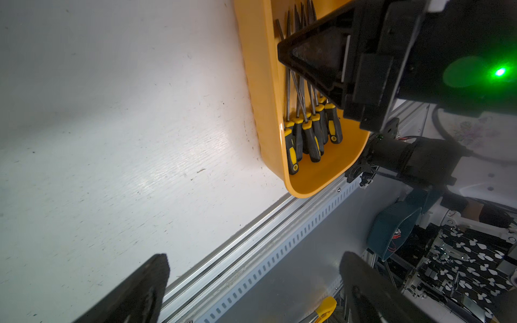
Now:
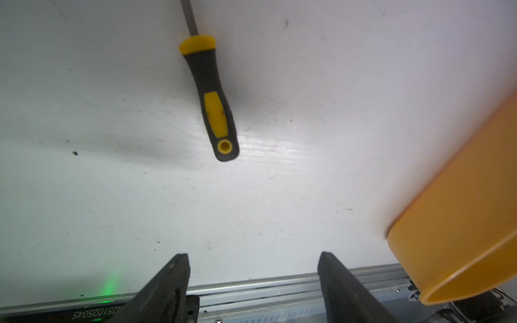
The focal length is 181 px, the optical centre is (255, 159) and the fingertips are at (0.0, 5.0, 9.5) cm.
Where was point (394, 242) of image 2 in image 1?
[266, 159]
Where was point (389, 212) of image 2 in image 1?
[244, 136]
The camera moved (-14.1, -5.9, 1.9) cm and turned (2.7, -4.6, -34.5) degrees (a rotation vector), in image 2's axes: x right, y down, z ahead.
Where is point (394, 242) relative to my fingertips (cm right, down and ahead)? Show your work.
In image 1: (266, 159)
Lens distortion: small
Corrected for the turn = (266, 159) rotated by (-2.7, 4.6, 34.5) degrees = (275, 178)
Shift in x = 275 - 394 = -119 px
Pixels from centre = 275 - 255 = 20 px
Depth = (focal length * move right - pixels from centre * move ahead) / shift = (181 * (-14.1) - 20 * 1.9) / (-119) = (-2552.1 - 38) / (-119) = -2590.1 / (-119) = 21.8 cm
Right of the camera ≈ 16.8 cm
Down from the camera ≈ 9.4 cm
From the fingertips = (right, down, depth) - fingertips = (16.8, 9.4, 21.8) - (0.0, 5.0, 9.5) = (16.8, 4.4, 12.3) cm
Is that point where the fingertips would close? no
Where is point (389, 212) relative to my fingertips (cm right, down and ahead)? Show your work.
In image 1: (244, 136)
Lens distortion: small
Corrected for the turn = (244, 136) rotated by (-2.7, 4.6, 34.5) degrees = (270, 146)
Shift in x = 270 - 389 = -119 px
Pixels from centre = 270 - 255 = 15 px
Depth = (focal length * move right - pixels from centre * move ahead) / shift = (181 * (-14.1) - 15 * 1.9) / (-119) = (-2552.1 - 28.5) / (-119) = -2580.6 / (-119) = 21.7 cm
Right of the camera ≈ 16.1 cm
Down from the camera ≈ 6.0 cm
From the fingertips = (right, down, depth) - fingertips = (16.1, 6.0, 21.7) - (0.0, 5.0, 9.5) = (16.1, 1.0, 12.2) cm
Is that point where the fingertips would close? no
